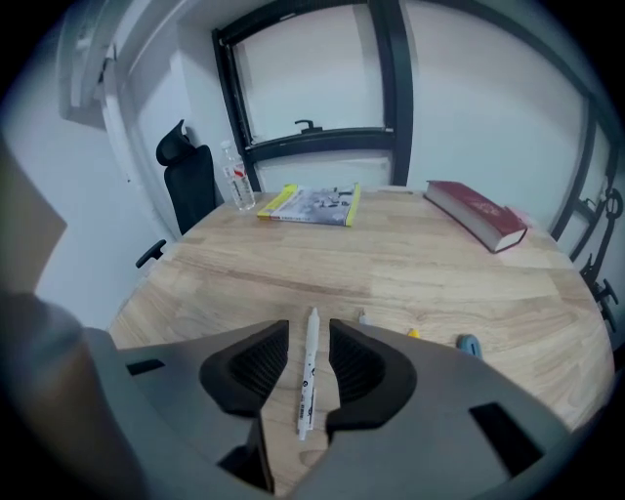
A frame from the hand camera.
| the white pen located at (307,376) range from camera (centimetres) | 12.6 |
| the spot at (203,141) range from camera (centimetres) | 56.2 |
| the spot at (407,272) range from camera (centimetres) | 20.4 |
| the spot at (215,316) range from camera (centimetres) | 19.3 |
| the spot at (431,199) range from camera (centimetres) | 35.8 |
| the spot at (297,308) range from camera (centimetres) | 19.3 |
